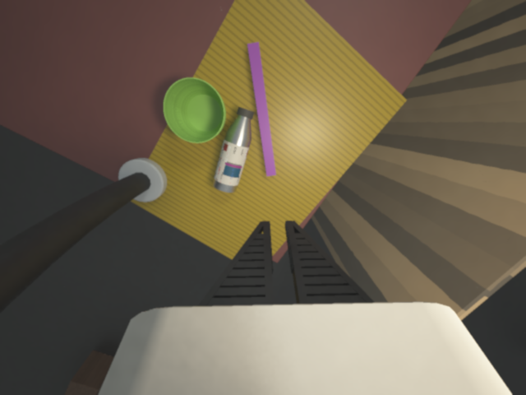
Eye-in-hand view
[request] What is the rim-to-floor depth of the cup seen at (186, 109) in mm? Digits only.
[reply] 68
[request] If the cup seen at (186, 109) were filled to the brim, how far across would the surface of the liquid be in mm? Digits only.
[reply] 95
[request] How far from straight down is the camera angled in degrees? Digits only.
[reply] 20
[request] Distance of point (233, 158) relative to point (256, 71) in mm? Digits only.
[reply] 157
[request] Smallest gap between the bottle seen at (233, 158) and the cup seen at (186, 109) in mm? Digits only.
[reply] 9
